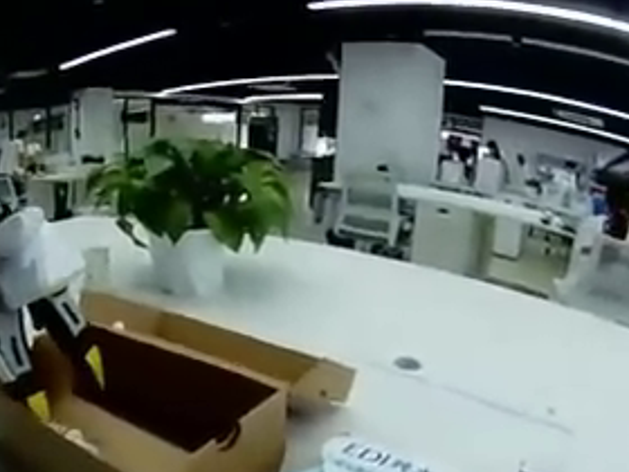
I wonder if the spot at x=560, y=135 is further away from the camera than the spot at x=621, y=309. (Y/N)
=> Y
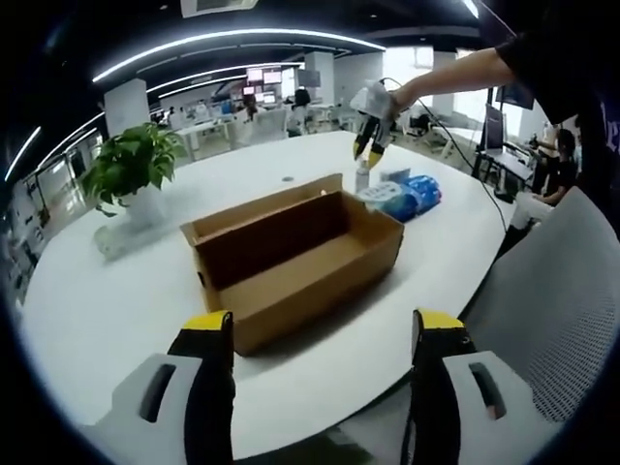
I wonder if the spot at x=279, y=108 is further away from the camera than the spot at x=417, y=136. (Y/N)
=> N
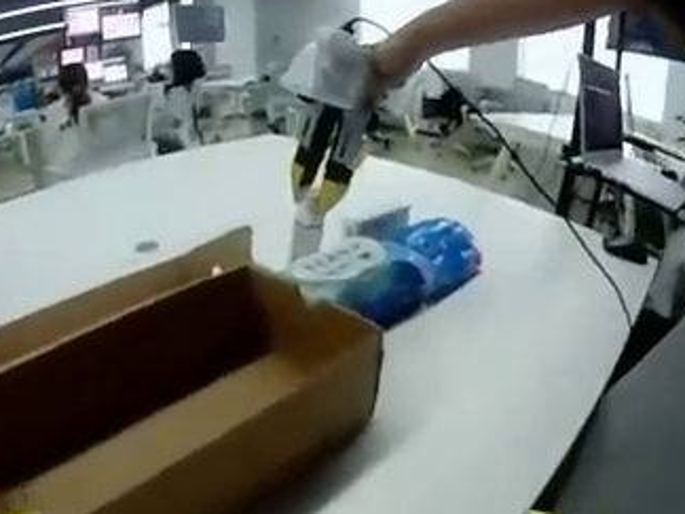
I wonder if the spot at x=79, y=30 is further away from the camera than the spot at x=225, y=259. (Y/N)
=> Y
